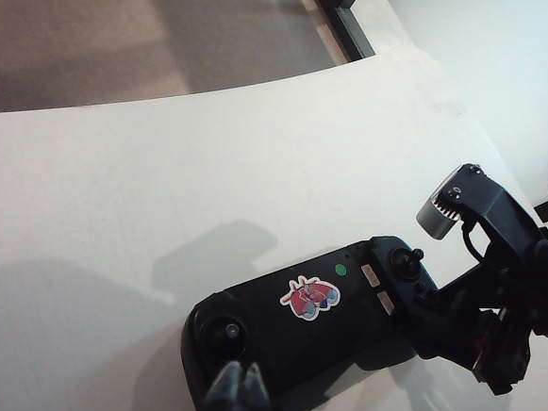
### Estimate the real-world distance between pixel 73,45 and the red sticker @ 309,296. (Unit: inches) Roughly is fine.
About 49 inches.

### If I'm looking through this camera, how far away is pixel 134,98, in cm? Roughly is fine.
About 129 centimetres.

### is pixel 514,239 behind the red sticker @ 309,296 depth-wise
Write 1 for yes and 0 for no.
0

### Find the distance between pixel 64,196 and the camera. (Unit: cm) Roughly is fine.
About 32 centimetres.

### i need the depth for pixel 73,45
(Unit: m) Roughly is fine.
About 1.28 metres.

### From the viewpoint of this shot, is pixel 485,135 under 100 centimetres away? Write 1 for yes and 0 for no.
1

